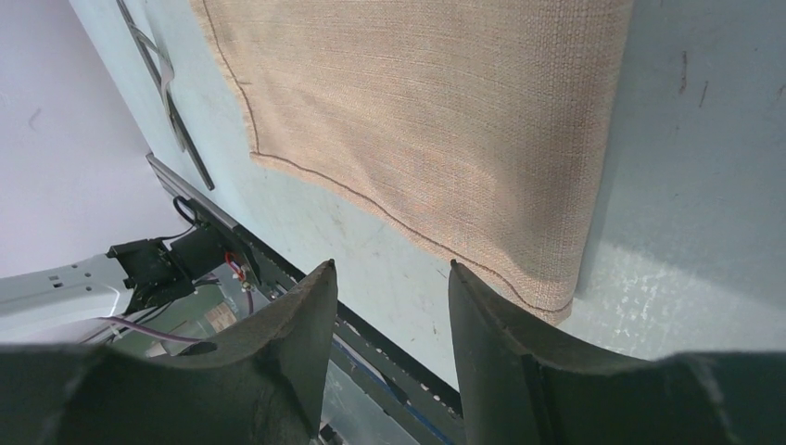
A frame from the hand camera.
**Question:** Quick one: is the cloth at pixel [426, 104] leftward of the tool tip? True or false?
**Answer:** False.

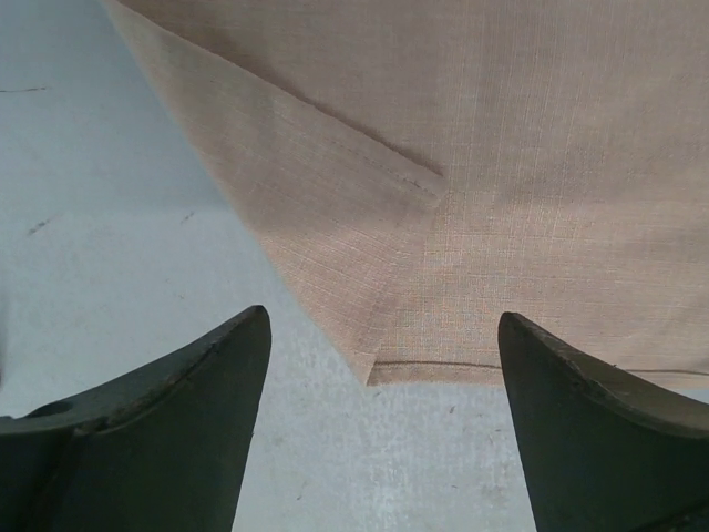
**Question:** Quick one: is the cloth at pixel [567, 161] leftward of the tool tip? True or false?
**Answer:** False.

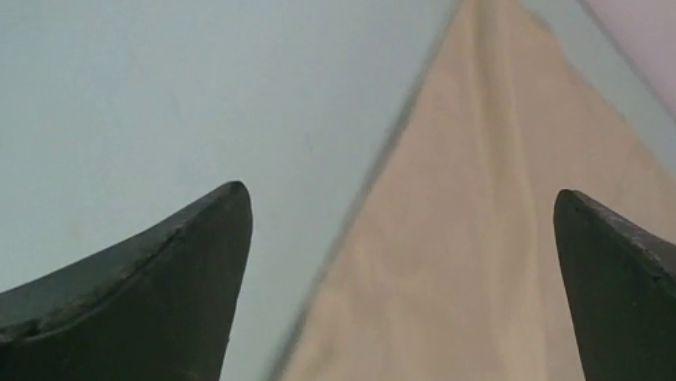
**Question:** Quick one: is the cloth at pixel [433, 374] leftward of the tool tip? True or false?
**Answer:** False.

